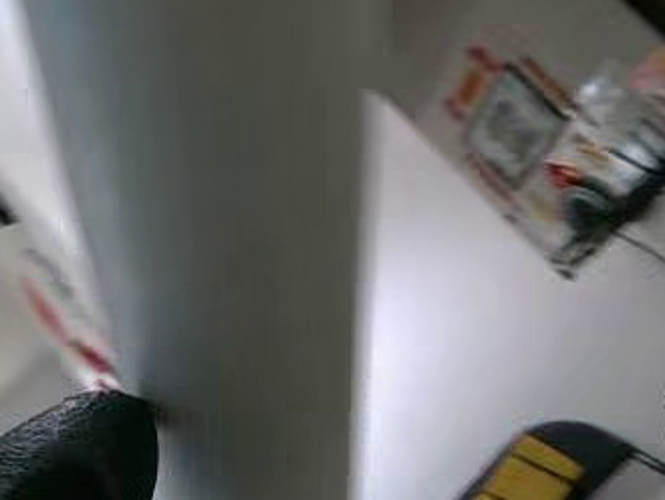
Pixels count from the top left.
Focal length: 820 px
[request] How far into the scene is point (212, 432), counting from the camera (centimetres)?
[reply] 9.5
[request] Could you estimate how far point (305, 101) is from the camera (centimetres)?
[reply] 7.6
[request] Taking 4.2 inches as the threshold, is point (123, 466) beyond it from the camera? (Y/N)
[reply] N
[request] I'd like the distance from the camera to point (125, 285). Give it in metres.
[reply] 0.087
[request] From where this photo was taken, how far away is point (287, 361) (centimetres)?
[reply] 9.3
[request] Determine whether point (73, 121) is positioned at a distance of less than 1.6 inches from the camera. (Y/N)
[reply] N
